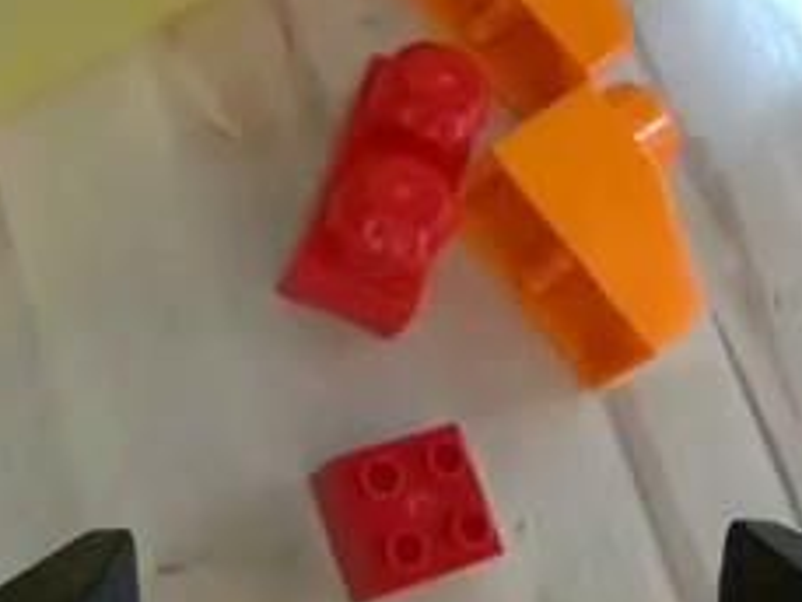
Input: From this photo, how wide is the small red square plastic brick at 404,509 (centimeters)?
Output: It measures about 3.5 cm.
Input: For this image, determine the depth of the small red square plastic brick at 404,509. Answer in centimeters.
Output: The small red square plastic brick at 404,509 sits about 24.6 cm away.
